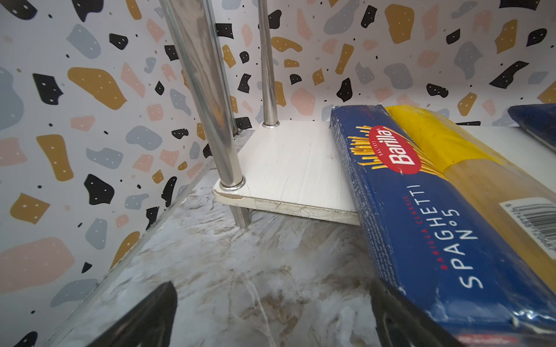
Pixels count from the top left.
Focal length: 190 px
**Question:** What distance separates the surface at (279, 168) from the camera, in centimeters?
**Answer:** 24.2cm.

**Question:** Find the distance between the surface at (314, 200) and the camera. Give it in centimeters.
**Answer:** 19.5cm.

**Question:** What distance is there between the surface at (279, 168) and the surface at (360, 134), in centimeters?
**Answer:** 9.9cm.

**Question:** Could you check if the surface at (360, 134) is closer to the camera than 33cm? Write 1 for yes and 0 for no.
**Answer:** 1

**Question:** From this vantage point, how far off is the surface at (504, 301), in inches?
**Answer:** 3.4in.

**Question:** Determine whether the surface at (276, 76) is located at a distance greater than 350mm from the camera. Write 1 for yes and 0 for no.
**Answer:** 1

